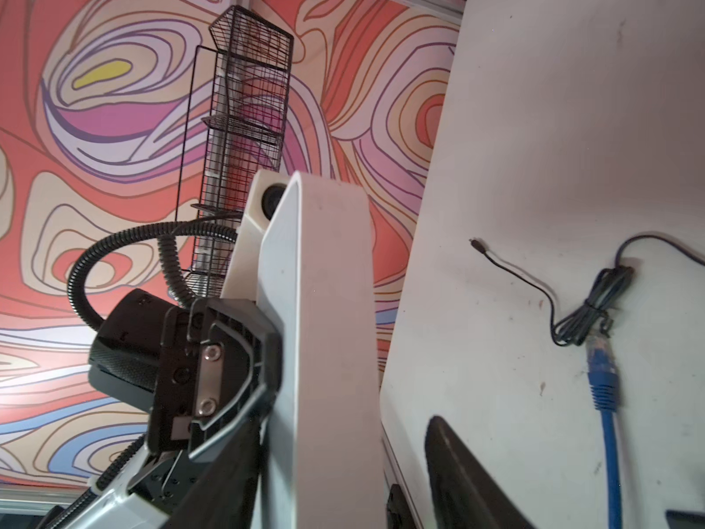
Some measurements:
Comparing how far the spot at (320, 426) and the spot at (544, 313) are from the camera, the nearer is the spot at (320, 426).
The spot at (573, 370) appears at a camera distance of 22.7 cm.
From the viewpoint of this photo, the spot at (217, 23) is 38.7 cm away.
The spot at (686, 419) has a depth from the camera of 16.5 cm.
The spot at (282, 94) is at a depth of 51.5 cm.
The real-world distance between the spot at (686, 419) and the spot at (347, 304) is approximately 20.8 cm.
